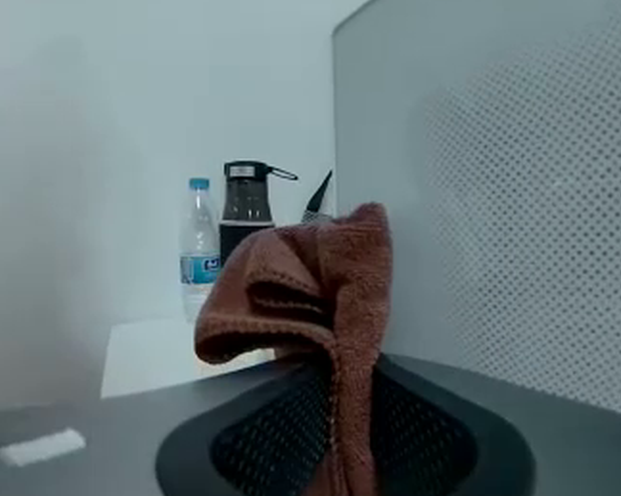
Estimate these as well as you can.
1. depth of the point at (169, 100)
[millimetres]
443 mm.
2. What is the depth value of the point at (363, 234) (millimetres)?
103 mm.
3. Checking: how far is the point at (286, 351) from my camera right now (millimetres)?
108 mm.
4. the depth at the point at (165, 182) (millimetres)?
456 mm.
5. Which is the more distant of the point at (311, 182) and the point at (119, 41)?
The point at (311, 182).
6. Depth of the point at (276, 79) from the viewer (millimetres)?
539 mm.
7. I'd like to know the distance between the point at (165, 182) and the point at (286, 351). [millimetres]
441 mm.
8. Not the pixel distance, the real one: how far is the point at (119, 41) from the point at (311, 182) (millimetres)?
448 mm.
